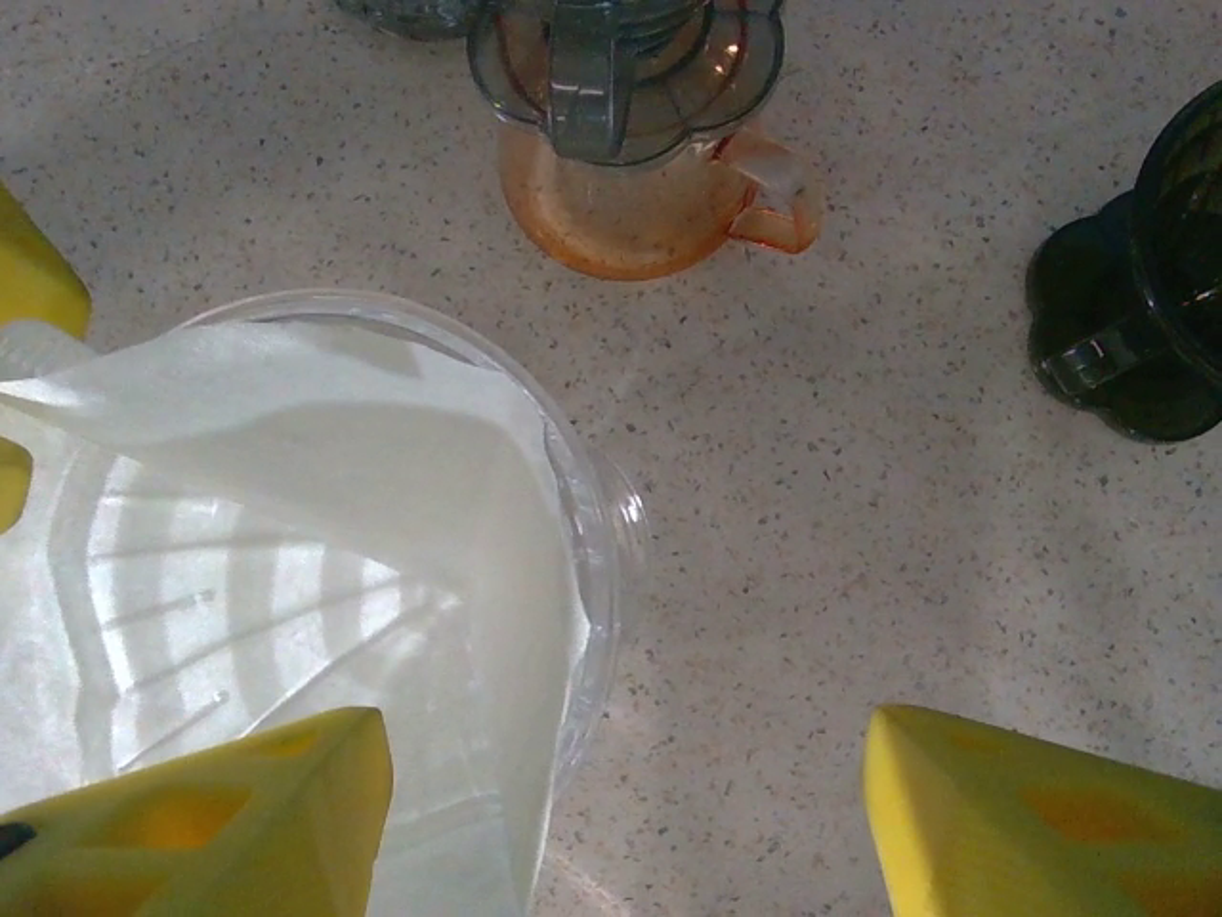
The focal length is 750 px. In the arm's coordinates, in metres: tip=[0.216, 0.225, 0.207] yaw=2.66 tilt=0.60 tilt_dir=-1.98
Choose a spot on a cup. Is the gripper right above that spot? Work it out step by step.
Cup: at (1146, 287)
Where the gripper would land: (648, 628)
Error right in the image ≈ 0.142 m
Error up in the image ≈ 0.099 m
Image right, in the arm's axes = (cos(yaw), sin(yaw)) = (cos(2.66), sin(2.66)) = (-0.886, 0.463)
Image up, in the arm's axes = (-sin(yaw), cos(yaw)) = (-0.463, -0.886)
Move = error right × image right + error up × image up = 0.142 × (-0.886, 0.463) + 0.099 × (-0.463, -0.886) = (-0.172, -0.022) m
Target = tip + move = (0.216, 0.225) + (-0.172, -0.022) = (0.044, 0.203) m
Distance to move = √((-0.172)² + (-0.022)²) = 0.173 m
Lined up (within 0.02 m)? 0.173 ≥ 0.02, so no
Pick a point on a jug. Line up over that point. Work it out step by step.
Jug: at (631, 211)
Where the gripper would land: (648, 628)
Error right in the image ≈ -0.004 m
Error up in the image ≈ 0.166 m
Image right, in the arm's axes = (cos(yaw), sin(yaw)) = (cos(2.66), sin(2.66)) = (-0.886, 0.463)
Image up, in the arm's axes = (-sin(yaw), cos(yaw)) = (-0.463, -0.886)
Move = error right × image right + error up × image up = -0.004 × (-0.886, 0.463) + 0.166 × (-0.463, -0.886) = (-0.073, -0.149) m
Target = tip + move = (0.216, 0.225) + (-0.073, -0.149) = (0.143, 0.076) m
Distance to move = √((-0.073)² + (-0.149)²) = 0.166 m
Lined up already (within 0.02 m)? 0.166 ≥ 0.02, so no
